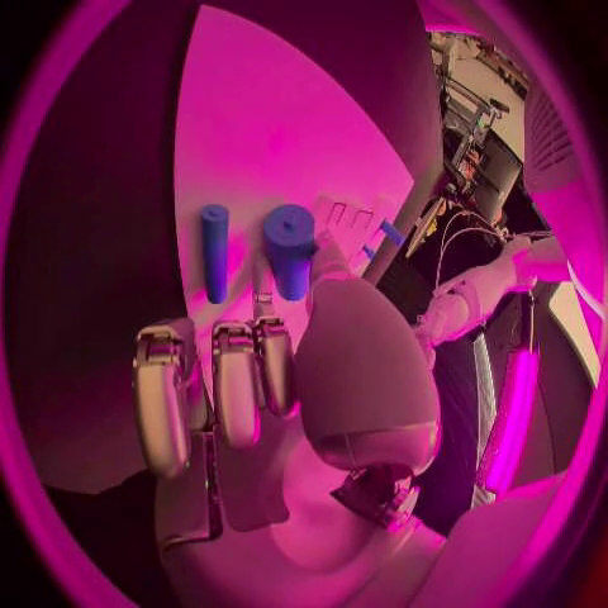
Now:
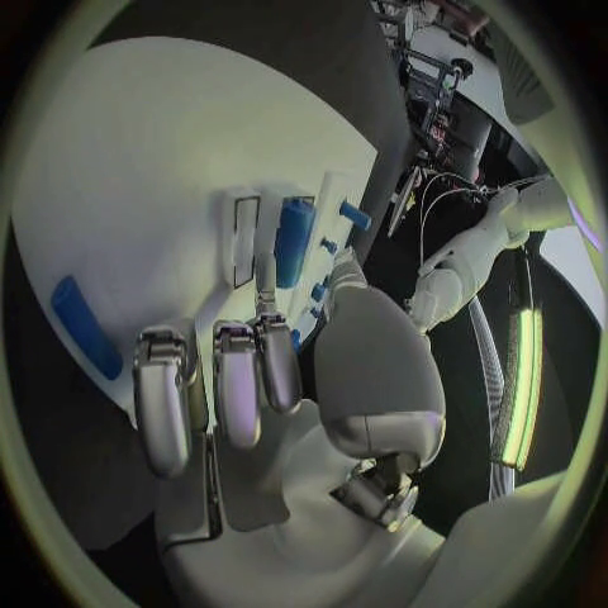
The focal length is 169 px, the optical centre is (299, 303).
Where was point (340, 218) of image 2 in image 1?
[379, 231]
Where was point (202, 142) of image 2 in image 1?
[323, 154]
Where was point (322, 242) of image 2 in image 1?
[363, 248]
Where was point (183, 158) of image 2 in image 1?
[311, 160]
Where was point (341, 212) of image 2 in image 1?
[381, 226]
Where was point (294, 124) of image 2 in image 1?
[370, 157]
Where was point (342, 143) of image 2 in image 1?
[393, 174]
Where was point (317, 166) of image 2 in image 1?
[374, 188]
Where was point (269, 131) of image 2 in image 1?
[356, 158]
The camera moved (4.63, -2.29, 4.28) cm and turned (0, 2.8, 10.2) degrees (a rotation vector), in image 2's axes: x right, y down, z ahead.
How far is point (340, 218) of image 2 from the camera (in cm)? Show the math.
Same point in image 1: (379, 231)
Lens distortion: too large to triangulate
Depth ≈ 23.4 cm
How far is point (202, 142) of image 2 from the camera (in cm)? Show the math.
Same point in image 1: (323, 154)
Lens distortion: too large to triangulate
Depth ≈ 6.3 cm
